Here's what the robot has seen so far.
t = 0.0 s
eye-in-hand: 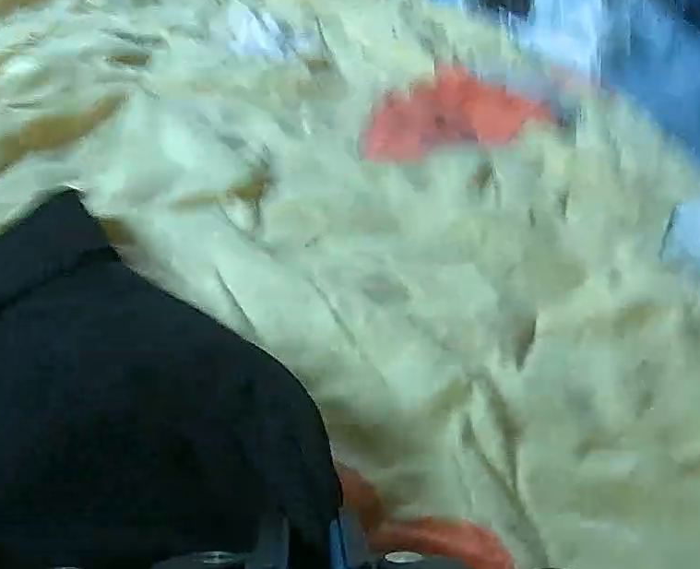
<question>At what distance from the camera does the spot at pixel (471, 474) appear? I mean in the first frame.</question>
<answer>0.180 m</answer>
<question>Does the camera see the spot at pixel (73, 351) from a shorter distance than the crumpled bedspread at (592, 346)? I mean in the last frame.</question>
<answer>yes</answer>
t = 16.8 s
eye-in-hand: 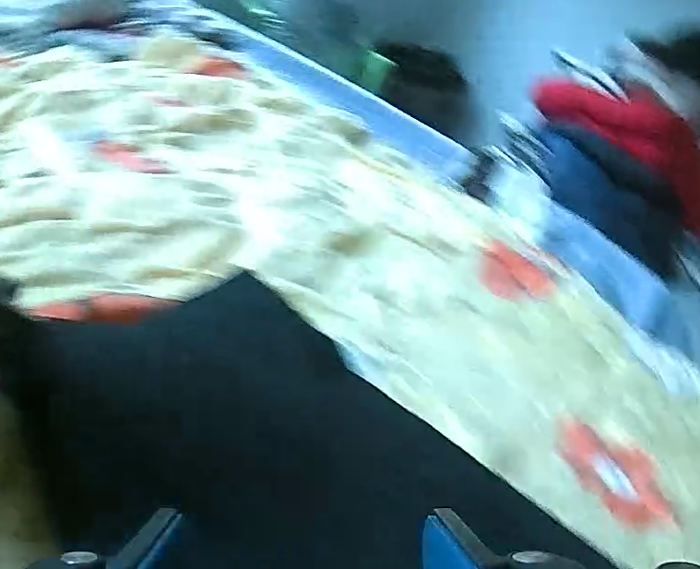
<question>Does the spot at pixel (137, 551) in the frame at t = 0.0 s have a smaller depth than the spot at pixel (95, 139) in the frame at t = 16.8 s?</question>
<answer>yes</answer>
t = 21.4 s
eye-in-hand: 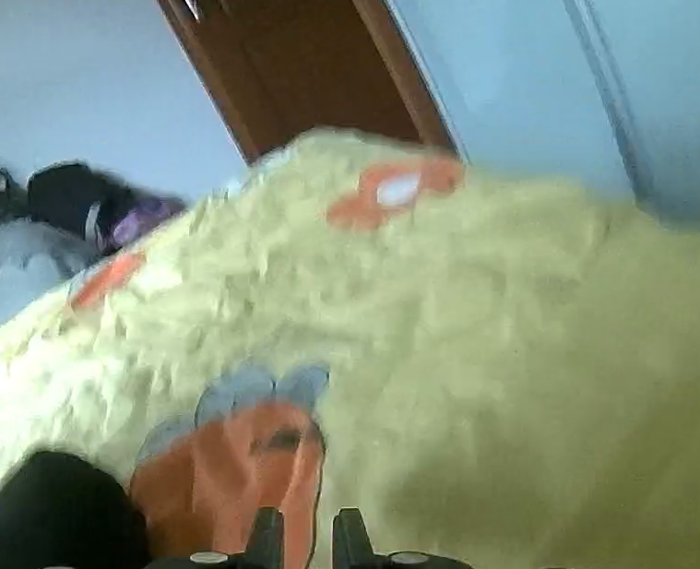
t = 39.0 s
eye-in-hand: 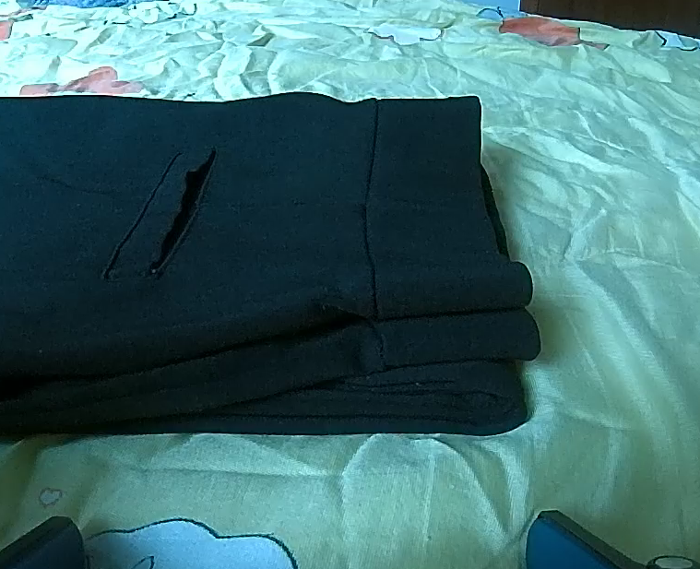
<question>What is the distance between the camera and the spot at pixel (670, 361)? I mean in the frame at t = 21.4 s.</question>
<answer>0.194 m</answer>
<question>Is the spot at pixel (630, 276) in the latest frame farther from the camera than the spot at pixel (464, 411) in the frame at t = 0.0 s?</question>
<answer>yes</answer>
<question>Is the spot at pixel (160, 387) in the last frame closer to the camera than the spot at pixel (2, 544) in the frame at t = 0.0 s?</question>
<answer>no</answer>
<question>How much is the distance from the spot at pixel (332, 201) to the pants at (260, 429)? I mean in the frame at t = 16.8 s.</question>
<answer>0.378 m</answer>
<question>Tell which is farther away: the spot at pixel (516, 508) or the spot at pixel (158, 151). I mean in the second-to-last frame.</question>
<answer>the spot at pixel (158, 151)</answer>
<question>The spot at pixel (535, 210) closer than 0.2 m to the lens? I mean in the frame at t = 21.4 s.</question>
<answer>no</answer>
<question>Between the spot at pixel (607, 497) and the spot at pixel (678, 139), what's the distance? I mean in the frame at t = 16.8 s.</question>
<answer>1.618 m</answer>
